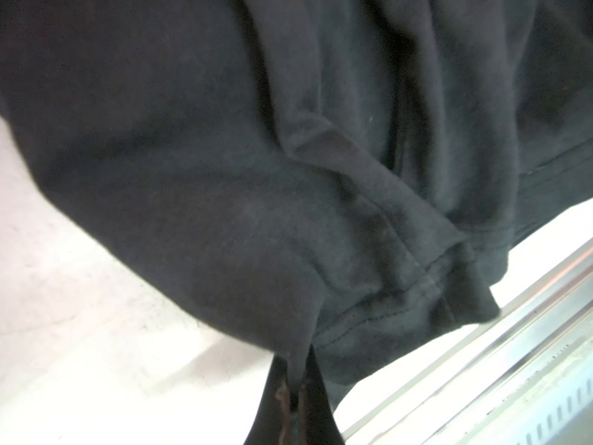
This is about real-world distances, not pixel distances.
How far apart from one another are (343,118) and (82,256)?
0.097 meters

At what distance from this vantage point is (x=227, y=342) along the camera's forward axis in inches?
4.11

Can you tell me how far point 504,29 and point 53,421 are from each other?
0.216 metres

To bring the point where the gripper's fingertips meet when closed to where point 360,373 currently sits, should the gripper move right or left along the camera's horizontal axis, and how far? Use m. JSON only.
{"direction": "right", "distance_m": 0.034}

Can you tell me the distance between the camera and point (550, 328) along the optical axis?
18.3cm

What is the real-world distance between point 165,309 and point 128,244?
0.029 m

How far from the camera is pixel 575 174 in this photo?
0.120 meters

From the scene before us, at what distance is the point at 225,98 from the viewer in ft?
0.238

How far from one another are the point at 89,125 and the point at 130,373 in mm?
84

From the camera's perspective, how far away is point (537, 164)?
113 millimetres

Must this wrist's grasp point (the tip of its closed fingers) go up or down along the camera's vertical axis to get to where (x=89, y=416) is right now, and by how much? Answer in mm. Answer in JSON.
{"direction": "down", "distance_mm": 19}

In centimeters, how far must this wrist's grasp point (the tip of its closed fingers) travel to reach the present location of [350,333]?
3.2

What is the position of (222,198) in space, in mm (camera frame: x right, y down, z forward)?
(-24, -7, 79)

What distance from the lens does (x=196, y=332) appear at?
3.90 inches

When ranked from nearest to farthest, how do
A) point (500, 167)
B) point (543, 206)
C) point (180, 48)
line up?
point (180, 48) → point (500, 167) → point (543, 206)

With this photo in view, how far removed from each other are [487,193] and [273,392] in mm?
101

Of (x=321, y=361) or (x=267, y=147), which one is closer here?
(x=267, y=147)

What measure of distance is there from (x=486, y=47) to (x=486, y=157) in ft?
0.113

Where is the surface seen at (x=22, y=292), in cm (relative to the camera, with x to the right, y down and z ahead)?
(-8.9, 2.1, 7.7)

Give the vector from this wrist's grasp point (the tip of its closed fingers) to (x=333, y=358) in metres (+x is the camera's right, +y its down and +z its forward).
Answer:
(0.021, 0.007, 0.018)

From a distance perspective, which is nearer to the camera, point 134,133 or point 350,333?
point 134,133

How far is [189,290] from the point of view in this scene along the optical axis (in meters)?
0.087

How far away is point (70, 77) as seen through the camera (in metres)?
0.065

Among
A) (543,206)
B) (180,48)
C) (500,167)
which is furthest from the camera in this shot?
(543,206)

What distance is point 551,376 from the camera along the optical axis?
190 millimetres

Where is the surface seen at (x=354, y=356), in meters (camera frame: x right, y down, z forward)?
(0.026, 0.056, 0.114)

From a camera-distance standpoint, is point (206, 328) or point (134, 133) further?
point (206, 328)
